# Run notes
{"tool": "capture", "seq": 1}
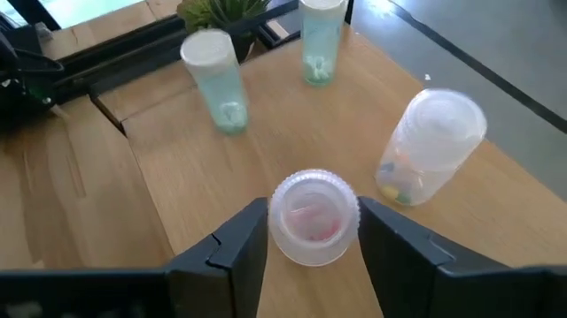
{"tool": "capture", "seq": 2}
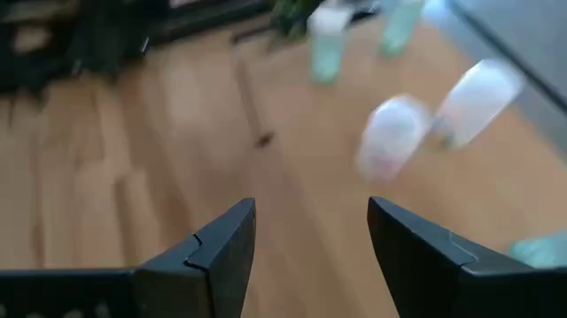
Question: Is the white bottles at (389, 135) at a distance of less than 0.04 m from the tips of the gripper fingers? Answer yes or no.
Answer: No

